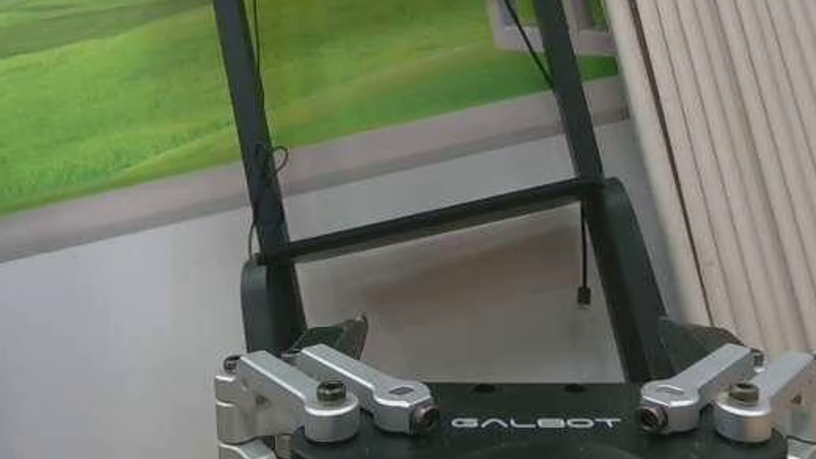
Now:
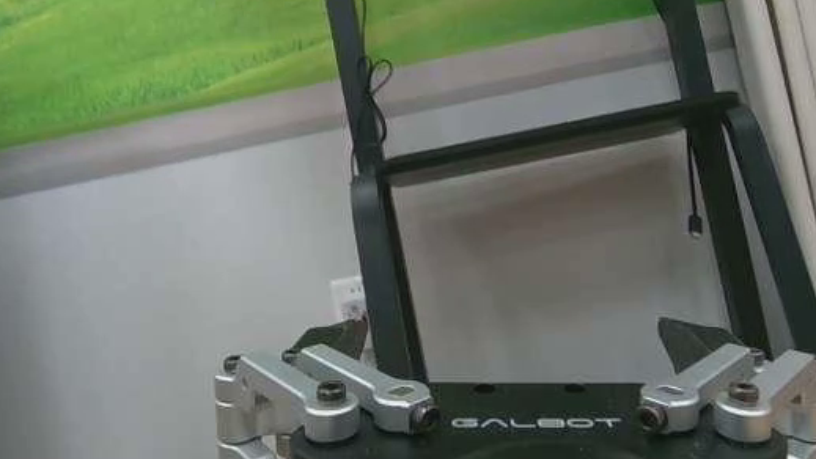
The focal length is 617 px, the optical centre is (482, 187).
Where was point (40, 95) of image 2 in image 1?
out of view
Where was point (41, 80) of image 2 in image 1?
out of view
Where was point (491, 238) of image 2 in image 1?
[400, 307]
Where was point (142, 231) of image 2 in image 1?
[64, 308]
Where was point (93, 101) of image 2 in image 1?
[19, 183]
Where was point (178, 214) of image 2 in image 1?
[99, 290]
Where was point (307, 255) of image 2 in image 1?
[223, 328]
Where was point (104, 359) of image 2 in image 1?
[24, 435]
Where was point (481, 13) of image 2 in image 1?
[389, 91]
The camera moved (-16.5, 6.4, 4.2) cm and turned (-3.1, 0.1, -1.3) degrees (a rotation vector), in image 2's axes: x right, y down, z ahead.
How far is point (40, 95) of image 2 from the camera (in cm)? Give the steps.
In image 1: out of view, so can't triangulate
Estimated depth ≈ 105.0 cm
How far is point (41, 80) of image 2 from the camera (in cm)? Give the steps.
In image 1: out of view, so can't triangulate
Estimated depth ≈ 105.1 cm
